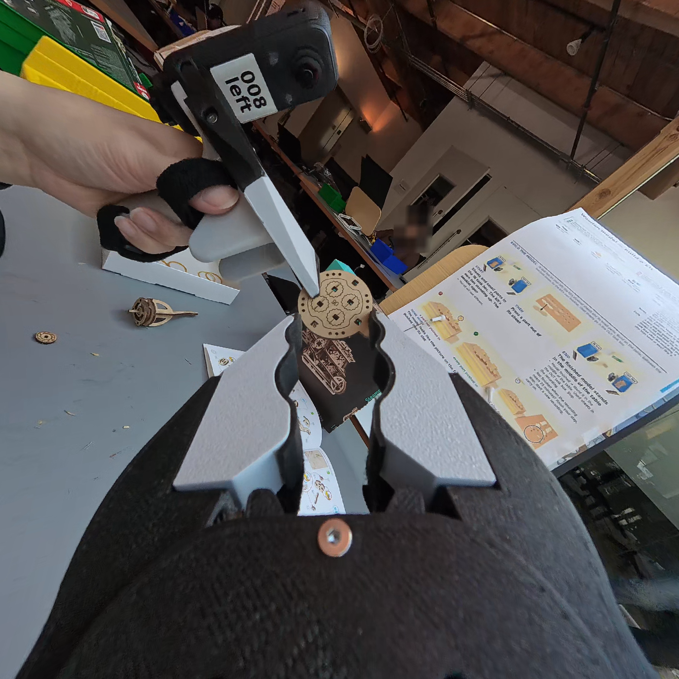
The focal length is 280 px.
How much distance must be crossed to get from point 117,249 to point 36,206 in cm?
27.3

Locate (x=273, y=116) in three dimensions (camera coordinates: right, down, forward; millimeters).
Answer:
(-1058, -3562, 4543)

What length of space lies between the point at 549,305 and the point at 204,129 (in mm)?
463

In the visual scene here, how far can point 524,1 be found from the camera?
308.2cm

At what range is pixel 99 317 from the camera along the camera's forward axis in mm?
299

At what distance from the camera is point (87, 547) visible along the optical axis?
5.2 centimetres

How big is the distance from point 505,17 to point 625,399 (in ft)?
17.191

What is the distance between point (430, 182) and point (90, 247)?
5.341 metres

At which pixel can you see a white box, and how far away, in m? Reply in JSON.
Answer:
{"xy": [169, 275], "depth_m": 0.382}

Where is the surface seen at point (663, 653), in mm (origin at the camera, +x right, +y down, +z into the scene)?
(1892, 1836, 1665)

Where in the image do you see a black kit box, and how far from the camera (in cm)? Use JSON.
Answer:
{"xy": [334, 375], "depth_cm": 41.4}

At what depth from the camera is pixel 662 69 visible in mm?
2542

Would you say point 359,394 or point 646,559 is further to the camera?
point 646,559

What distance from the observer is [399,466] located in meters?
0.069

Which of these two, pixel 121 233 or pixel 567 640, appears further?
pixel 121 233

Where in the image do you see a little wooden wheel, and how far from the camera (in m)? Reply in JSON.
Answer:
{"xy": [46, 337], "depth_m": 0.251}

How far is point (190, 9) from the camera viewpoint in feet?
12.061

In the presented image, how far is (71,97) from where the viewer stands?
0.498ft

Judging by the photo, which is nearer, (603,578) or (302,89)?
(603,578)

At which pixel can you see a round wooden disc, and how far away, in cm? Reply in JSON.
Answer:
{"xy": [335, 309], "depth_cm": 15.6}

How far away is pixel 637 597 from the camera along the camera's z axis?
2435mm

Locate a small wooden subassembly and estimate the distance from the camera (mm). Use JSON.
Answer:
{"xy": [154, 312], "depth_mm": 320}
